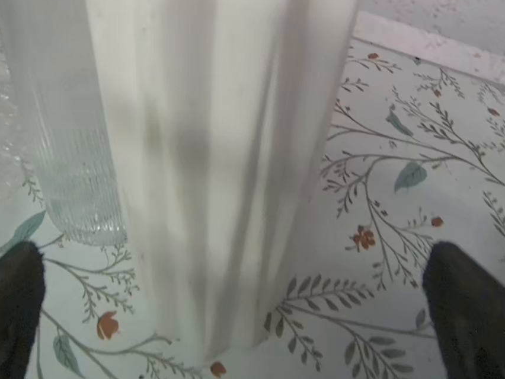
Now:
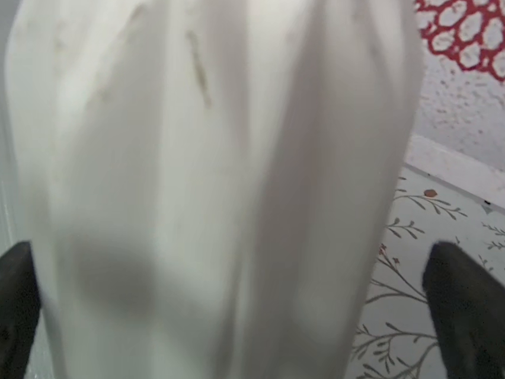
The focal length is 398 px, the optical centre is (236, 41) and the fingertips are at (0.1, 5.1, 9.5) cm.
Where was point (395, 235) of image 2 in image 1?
[346, 90]
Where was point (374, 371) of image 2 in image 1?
[335, 183]
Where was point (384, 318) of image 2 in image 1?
[341, 148]
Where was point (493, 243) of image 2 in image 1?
[421, 86]
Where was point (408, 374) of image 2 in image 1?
[360, 181]
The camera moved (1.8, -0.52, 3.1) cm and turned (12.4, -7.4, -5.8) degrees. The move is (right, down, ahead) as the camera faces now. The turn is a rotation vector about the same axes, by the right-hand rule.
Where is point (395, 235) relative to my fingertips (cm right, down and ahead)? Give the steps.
Match in image 1: (346, 90)
Lens distortion: small, but non-square pixels can throw off triangulation
Depth by eye: about 27.6 cm
Right of the camera: about 11.1 cm
Down from the camera: about 12.5 cm
Offset = (right, down, depth) - fingertips = (11.1, 12.5, 27.6) - (0.1, 5.1, 9.5) = (11.0, 7.4, 18.1) cm
If I closed now, would that point be between the fingertips? no
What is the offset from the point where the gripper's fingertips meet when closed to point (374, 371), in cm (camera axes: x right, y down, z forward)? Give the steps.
Match in image 1: (335, 183)
Lens distortion: small, but non-square pixels can throw off triangulation
Depth by eye: about 20.3 cm
Right of the camera: about 7.1 cm
Down from the camera: about 15.7 cm
Offset = (right, down, depth) - fingertips = (7.1, 15.7, 20.3) - (0.1, 5.1, 9.5) = (7.0, 10.6, 10.8) cm
If I closed now, would that point be between the fingertips? no
